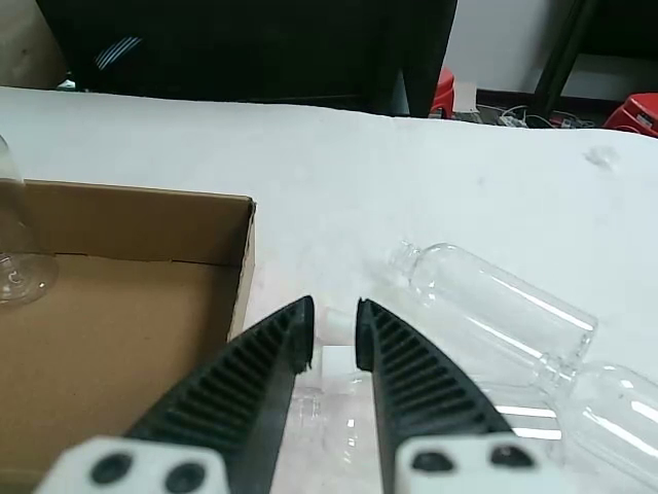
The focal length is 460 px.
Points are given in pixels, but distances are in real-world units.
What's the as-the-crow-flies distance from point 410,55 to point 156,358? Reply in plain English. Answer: A straight line from point 410,55 to point 156,358 would be 52.2 centimeters long.
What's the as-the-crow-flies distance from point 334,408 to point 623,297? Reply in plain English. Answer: A straight line from point 334,408 to point 623,297 would be 21.6 centimeters long.
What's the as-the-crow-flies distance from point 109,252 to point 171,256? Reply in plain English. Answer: A straight line from point 109,252 to point 171,256 would be 3.5 centimeters long.
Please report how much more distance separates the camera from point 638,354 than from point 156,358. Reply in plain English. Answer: From the camera, point 638,354 is more distant than point 156,358 by 4.5 centimeters.
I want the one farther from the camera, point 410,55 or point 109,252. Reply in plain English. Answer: Between point 410,55 and point 109,252, the more distant from the lens is point 410,55.
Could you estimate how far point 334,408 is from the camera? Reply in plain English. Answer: The depth of point 334,408 is 22.8 centimeters.
